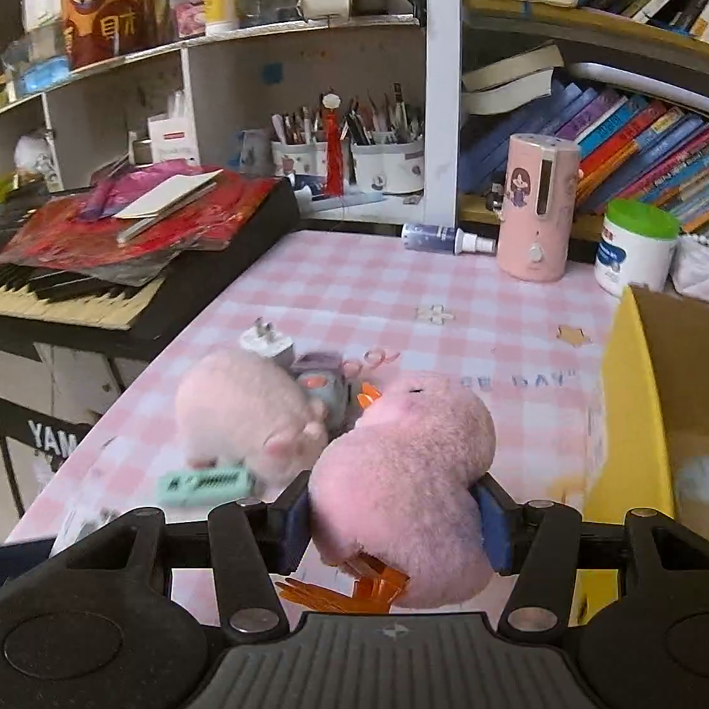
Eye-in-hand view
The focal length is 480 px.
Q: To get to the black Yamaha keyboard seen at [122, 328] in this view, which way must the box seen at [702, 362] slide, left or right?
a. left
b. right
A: a
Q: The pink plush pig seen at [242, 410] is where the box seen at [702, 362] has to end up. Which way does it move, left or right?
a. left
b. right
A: a
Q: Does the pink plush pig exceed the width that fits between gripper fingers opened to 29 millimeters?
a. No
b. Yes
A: b
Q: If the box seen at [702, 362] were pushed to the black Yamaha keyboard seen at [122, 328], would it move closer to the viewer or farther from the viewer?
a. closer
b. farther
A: b
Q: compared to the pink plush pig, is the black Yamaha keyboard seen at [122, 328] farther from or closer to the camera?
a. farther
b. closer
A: a
